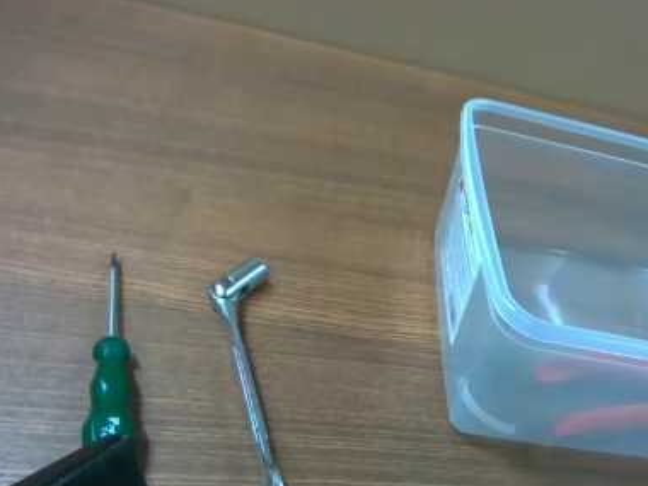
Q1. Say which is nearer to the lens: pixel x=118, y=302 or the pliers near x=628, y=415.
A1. the pliers near x=628, y=415

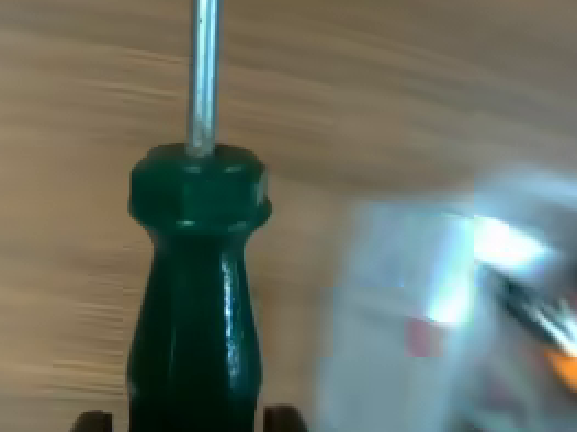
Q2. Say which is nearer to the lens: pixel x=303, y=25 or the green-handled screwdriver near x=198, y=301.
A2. the green-handled screwdriver near x=198, y=301

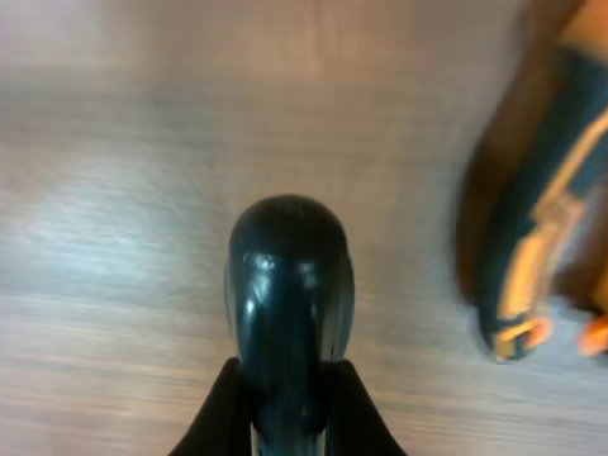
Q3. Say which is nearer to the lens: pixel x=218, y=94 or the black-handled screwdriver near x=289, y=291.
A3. the black-handled screwdriver near x=289, y=291

